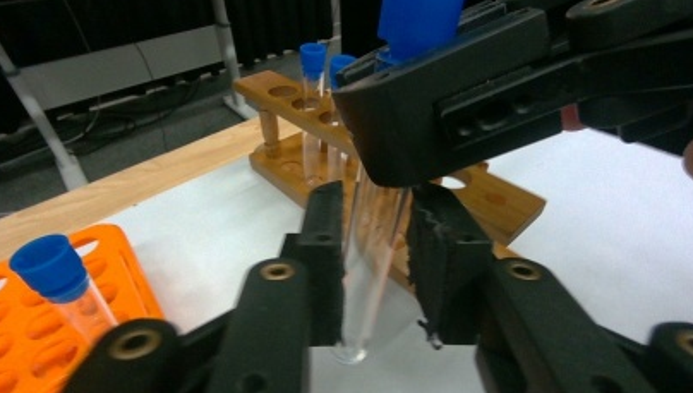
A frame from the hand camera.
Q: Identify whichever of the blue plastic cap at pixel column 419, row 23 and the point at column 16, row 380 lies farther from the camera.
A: The point at column 16, row 380
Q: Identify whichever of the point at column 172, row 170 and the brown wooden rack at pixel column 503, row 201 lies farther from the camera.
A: The point at column 172, row 170
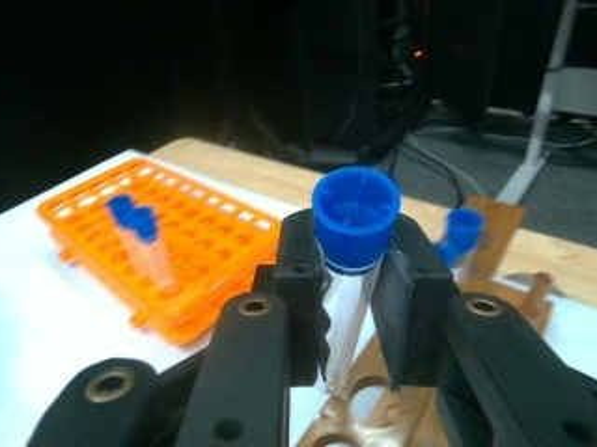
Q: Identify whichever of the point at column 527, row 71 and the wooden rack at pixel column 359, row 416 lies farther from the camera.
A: The point at column 527, row 71
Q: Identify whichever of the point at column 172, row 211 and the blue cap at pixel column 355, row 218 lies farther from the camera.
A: The point at column 172, row 211
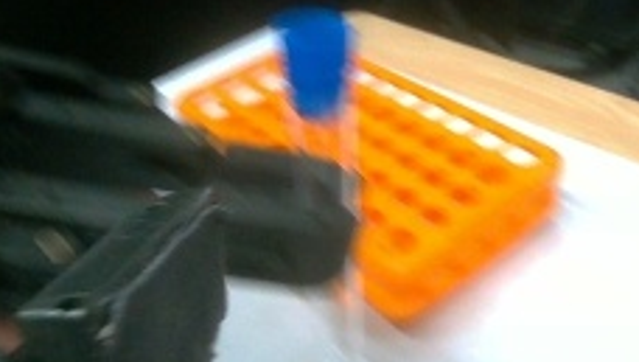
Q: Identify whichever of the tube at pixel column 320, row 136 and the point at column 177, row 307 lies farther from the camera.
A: The tube at pixel column 320, row 136
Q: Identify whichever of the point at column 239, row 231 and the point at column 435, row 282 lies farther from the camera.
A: The point at column 435, row 282
